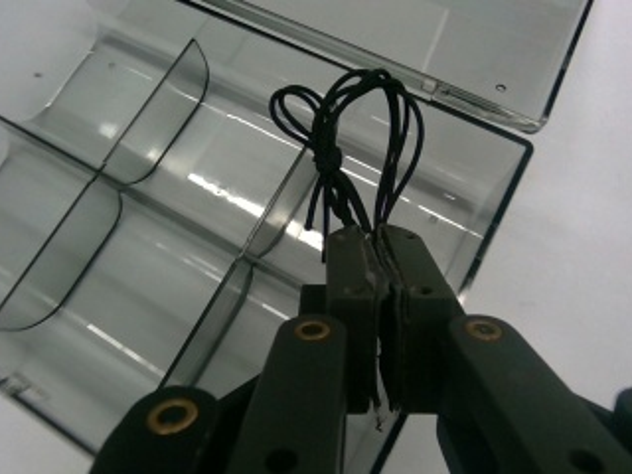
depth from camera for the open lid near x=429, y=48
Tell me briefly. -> Roughly 0.169 m from the viewpoint.
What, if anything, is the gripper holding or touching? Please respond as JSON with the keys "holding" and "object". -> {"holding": true, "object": "looped bundle of thin black cord"}
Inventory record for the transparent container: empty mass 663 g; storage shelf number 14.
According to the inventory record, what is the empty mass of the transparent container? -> The empty mass of the transparent container is 663 g.
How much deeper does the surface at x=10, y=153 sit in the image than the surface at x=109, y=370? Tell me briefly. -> 0.026 m more distance.
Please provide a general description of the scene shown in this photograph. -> A dark robotic gripper is positioned over a transparent plastic box that is divided into compartments and rests on a white surface. A tied bundle of thin black cord is at the tips of the gripper, and the visible compartments appear otherwise empty.
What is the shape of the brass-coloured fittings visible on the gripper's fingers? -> Round, ring-like.
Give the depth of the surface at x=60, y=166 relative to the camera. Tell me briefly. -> Around 0.175 m.
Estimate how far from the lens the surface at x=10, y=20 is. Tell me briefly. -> Looks like 0.196 m.
